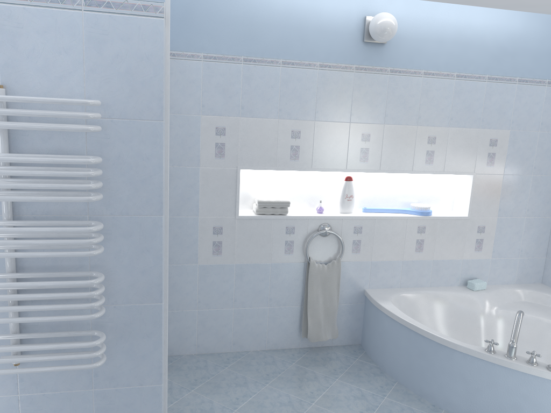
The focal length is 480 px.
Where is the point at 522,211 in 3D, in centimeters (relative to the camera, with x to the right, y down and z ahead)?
(193, 4, 372)

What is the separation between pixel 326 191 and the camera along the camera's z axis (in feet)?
11.6

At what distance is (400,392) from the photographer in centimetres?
304

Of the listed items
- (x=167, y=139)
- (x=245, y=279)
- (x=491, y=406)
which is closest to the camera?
(x=167, y=139)

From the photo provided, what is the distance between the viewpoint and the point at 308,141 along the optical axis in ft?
10.6

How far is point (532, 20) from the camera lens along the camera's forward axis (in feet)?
11.2

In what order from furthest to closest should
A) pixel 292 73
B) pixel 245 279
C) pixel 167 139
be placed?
pixel 245 279 > pixel 292 73 > pixel 167 139

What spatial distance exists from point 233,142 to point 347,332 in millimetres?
1668

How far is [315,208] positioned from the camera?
3.55m

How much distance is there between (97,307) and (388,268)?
2411mm

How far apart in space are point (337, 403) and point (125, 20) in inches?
94.8

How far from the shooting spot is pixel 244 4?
117 inches

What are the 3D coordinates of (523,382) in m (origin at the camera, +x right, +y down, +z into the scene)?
(1.34, 0.96, 2.59)

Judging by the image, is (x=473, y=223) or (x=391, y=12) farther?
(x=473, y=223)

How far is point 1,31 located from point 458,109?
2.91 m

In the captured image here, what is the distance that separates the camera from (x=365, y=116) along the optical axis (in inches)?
129

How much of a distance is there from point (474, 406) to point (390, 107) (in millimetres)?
1956

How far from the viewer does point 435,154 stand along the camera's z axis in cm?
346

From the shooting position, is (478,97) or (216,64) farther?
(478,97)

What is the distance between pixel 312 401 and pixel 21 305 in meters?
1.92

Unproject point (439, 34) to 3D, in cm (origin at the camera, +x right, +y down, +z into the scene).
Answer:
(113, -119, 328)

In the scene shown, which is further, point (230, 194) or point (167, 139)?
point (230, 194)

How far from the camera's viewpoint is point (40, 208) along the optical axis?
1.61 metres
